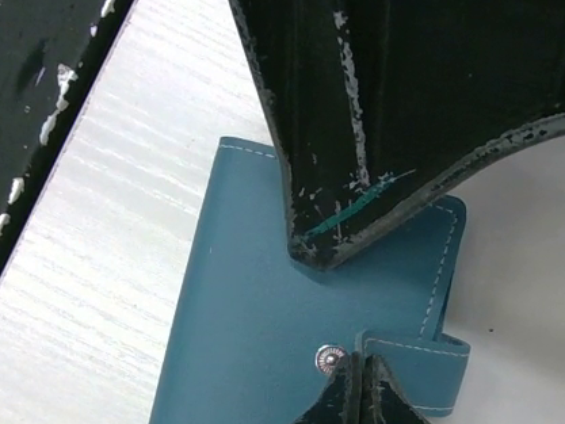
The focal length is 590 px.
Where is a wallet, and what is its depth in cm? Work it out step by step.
Pixel: (273, 317)
Endpoints: (179, 301), (464, 370)
Size in the image = sqrt((464 - 179)**2 + (370 - 301)**2) = 293 px
True size ~ 8.2 cm
Distance from the camera = focal length * true size / size in the image = 590 * 8.2 / 293 = 16.5 cm
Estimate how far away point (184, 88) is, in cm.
17.7
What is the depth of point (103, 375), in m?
0.178
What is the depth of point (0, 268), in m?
0.175
